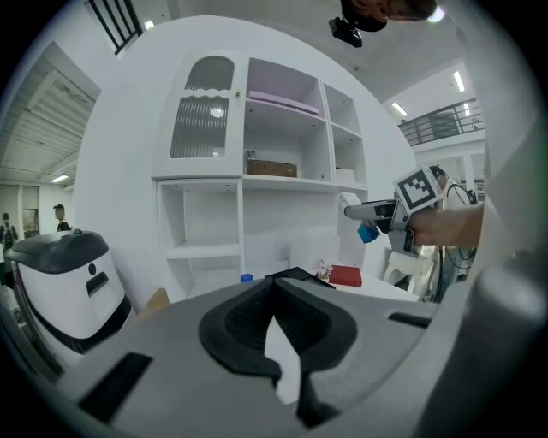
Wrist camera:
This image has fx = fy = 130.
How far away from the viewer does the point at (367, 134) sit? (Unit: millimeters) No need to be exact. Depth: 904 mm.
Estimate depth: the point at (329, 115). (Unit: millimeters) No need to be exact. That's 521 mm.
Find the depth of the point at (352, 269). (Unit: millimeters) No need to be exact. Maybe 662 mm.
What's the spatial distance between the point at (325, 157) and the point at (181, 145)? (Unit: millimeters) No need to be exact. roughly 591 mm
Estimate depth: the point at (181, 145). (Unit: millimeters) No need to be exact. It's 328 mm away.
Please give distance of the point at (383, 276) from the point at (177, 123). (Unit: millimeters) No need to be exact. Roughly 1993 mm.
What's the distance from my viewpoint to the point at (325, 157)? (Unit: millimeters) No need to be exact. I'd say 557 mm.
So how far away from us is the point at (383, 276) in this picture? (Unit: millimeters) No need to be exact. Looks like 1103 mm.
